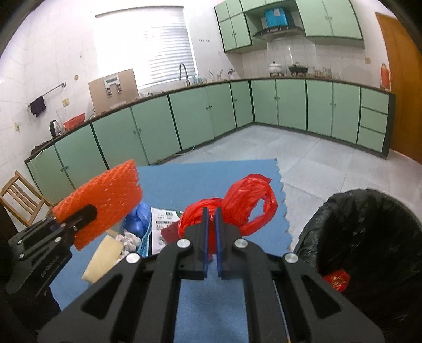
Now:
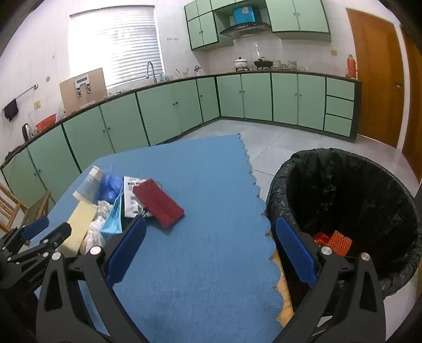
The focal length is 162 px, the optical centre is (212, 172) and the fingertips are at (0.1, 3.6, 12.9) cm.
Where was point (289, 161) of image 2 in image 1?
[326, 208]
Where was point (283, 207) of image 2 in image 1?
[311, 268]
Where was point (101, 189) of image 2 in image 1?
[128, 218]
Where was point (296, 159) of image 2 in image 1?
[332, 205]
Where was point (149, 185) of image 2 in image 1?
[179, 227]
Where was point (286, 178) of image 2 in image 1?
[320, 230]
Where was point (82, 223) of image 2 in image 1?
[107, 259]
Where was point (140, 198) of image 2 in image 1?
[168, 240]
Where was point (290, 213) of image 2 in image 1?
[315, 274]
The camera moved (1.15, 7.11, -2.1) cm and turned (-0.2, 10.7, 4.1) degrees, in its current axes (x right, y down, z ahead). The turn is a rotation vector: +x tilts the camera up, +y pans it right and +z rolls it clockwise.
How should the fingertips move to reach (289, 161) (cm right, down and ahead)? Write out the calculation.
Match in image 1: (326, 208)
Lens distortion: too large to triangulate
Depth by eye ≈ 29.8 cm
Right of the camera ≈ 15.6 cm
Down from the camera ≈ -2.2 cm
Offset = (right, down, depth) − fingertips = (15.6, -2.2, 29.8) − (0.1, 3.6, 12.9) = (15.5, -5.8, 16.9) cm
Between the fingers? no
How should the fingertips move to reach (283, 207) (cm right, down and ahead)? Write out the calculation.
Match in image 1: (311, 268)
Lens distortion: too large to triangulate
Depth by eye ≈ 20.4 cm
Right of the camera ≈ 9.8 cm
Down from the camera ≈ 4.8 cm
Offset = (right, down, depth) − fingertips = (9.8, 4.8, 20.4) − (0.1, 3.6, 12.9) = (9.7, 1.2, 7.5) cm
Between the fingers? no
